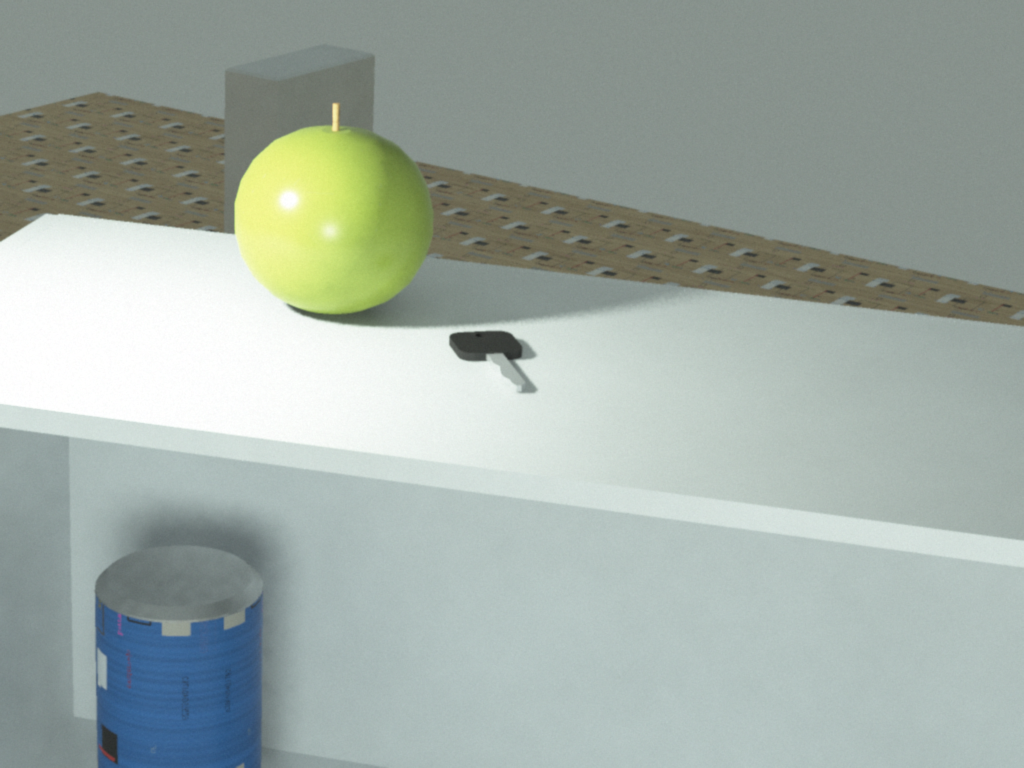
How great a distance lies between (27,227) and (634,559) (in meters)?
0.286

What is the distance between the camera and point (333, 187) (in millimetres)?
879

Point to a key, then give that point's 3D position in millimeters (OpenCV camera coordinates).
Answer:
(490, 351), at (-8, -12, 876)

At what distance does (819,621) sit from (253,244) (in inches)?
11.30

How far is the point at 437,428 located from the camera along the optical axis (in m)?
0.810

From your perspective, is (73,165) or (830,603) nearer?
(830,603)

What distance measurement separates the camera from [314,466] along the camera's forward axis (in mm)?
793

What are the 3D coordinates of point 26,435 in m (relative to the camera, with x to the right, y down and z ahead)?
(-0.202, 0.021, 1.010)

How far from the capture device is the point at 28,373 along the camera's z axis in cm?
84.2

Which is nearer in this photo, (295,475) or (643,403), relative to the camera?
(643,403)

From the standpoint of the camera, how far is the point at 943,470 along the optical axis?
795mm

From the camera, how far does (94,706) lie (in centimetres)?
109.7

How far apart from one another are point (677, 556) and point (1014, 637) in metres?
0.140

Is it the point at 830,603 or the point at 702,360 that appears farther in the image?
the point at 830,603

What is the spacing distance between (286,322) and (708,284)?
4.754 m

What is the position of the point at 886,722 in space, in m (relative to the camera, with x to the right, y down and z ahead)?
(0.155, 0.140, 1.006)

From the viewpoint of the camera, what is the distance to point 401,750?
106.6cm

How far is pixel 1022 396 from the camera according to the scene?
86.6cm
